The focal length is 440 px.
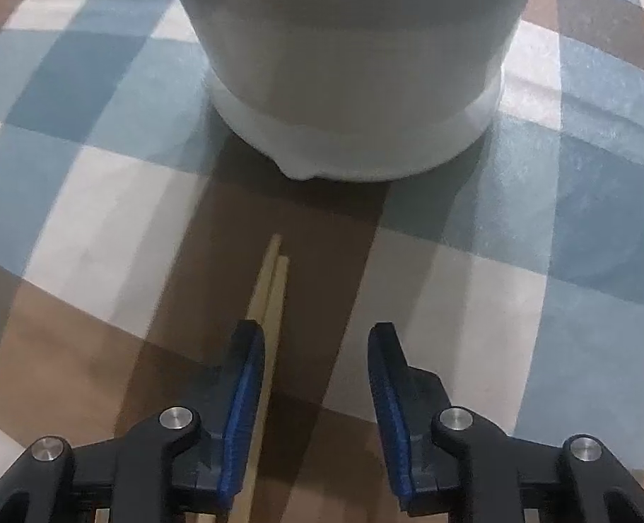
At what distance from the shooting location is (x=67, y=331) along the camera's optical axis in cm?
14.3

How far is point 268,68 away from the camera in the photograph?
0.100m

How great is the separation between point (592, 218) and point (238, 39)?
14.2cm

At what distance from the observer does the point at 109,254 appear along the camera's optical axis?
0.493 feet

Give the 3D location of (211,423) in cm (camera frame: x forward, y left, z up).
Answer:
(8.0, 2.2, -3.2)

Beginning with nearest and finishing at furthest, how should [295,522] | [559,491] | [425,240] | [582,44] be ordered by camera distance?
[559,491] < [295,522] < [425,240] < [582,44]

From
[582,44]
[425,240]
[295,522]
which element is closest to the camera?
[295,522]

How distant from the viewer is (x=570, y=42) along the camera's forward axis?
17.1cm

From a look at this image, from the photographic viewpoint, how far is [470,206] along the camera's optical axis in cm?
15.0

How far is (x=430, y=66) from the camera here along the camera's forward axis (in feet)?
0.305

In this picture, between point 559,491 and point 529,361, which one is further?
point 529,361

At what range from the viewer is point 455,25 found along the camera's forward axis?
8.0 centimetres

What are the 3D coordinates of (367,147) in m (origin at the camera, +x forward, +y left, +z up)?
(0.127, -0.014, 0.034)

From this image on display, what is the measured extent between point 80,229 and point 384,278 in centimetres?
11.8

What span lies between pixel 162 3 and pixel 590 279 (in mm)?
235

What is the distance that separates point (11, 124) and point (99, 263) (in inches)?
4.00

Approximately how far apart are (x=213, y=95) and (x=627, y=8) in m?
0.243

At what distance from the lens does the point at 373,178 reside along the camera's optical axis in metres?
0.138

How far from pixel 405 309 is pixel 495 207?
5.1cm

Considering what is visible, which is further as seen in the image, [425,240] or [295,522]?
[425,240]

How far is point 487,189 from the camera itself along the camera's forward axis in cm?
15.2

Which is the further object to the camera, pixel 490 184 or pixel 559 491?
pixel 490 184

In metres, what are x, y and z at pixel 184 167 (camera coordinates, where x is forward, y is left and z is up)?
(0.159, 0.053, 0.036)
